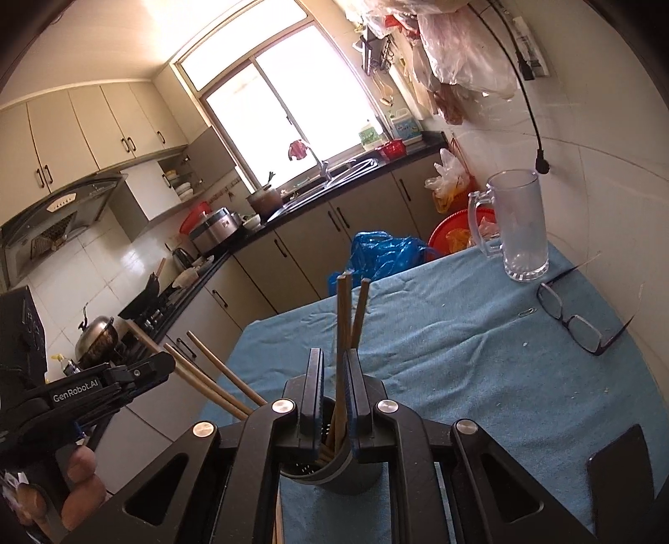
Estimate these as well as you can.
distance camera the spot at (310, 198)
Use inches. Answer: approx. 55.1 in
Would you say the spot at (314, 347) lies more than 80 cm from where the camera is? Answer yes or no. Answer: no
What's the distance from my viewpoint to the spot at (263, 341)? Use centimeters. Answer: approx. 54.8 cm
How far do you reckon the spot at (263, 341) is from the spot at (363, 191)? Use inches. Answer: approx. 39.5 in
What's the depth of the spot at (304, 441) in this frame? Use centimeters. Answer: approx. 6.6 cm
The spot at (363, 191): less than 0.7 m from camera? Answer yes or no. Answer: no
